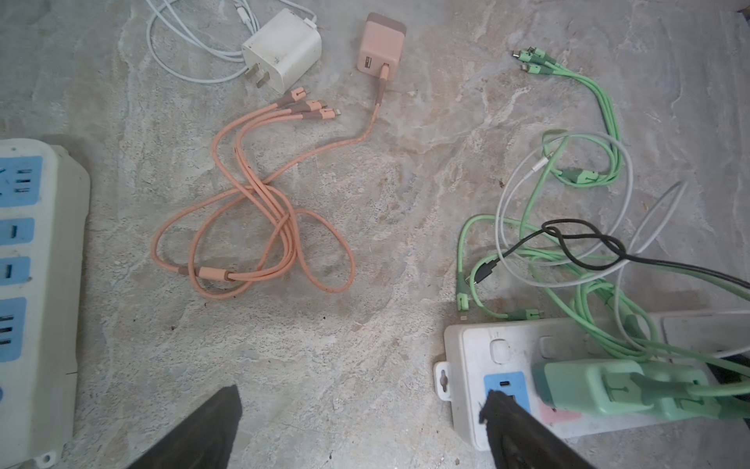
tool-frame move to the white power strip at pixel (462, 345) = Right 7.6 centimeters, then down 6.1 centimeters, then forward 8.3 centimeters
